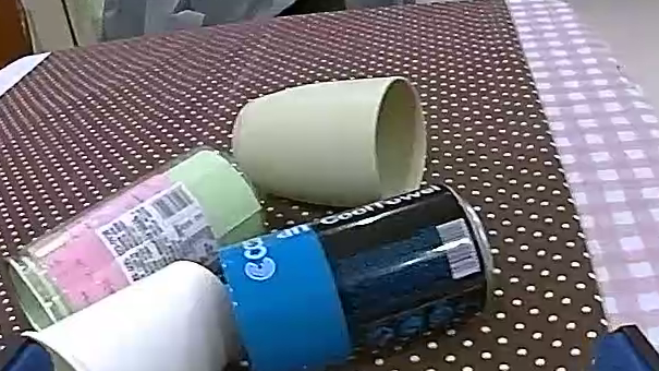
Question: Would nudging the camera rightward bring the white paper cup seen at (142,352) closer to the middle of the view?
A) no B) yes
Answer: A

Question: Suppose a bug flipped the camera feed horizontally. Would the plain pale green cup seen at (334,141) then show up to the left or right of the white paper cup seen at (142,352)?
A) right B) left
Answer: B

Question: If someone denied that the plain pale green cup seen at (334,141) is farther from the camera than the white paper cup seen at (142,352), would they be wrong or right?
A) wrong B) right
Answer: A

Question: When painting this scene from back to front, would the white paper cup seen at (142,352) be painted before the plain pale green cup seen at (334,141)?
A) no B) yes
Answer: A

